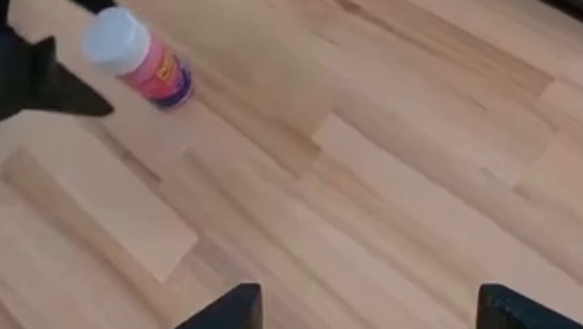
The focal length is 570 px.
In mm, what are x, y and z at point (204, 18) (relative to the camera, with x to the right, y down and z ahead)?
(-65, -108, 444)

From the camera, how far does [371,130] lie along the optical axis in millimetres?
373

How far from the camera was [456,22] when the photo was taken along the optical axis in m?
0.375

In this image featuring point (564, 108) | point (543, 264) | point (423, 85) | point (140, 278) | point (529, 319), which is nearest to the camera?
point (529, 319)

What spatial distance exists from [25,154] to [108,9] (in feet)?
0.529

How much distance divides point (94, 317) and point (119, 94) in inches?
6.55

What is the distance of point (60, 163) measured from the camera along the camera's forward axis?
0.448m

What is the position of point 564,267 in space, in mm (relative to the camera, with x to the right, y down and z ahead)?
(153, 58, 310)

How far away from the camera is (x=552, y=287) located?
1.014 feet

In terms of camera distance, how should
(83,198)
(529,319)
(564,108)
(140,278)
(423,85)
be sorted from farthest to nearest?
(83,198) > (140,278) > (423,85) > (564,108) > (529,319)

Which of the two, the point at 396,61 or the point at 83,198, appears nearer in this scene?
the point at 396,61

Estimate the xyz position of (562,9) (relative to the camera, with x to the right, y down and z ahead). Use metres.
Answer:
(0.169, -0.096, 0.354)

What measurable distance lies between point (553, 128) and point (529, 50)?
0.174 feet

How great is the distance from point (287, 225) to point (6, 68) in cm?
18.5

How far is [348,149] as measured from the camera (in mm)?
374

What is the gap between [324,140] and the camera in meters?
0.382

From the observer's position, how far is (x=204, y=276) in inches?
15.01

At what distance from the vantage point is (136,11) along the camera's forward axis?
18.38 inches

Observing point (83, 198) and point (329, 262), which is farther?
point (83, 198)

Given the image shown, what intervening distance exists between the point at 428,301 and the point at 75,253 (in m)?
0.254

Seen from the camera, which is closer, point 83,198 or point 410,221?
point 410,221

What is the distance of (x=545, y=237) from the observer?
0.318m

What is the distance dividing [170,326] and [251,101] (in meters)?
0.162
